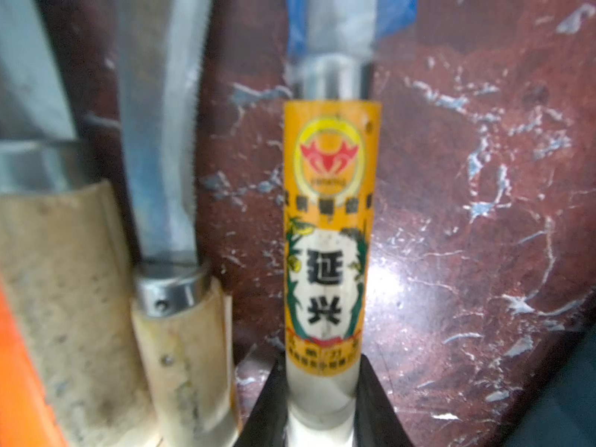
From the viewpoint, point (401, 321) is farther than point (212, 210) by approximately 21 mm.
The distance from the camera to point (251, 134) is 64 mm.
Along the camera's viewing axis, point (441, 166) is 70 mm out.
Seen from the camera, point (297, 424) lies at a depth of 78 mm.
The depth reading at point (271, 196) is 71 mm.
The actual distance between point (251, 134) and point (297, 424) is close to 81 mm.
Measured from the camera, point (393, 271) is 84 mm away.
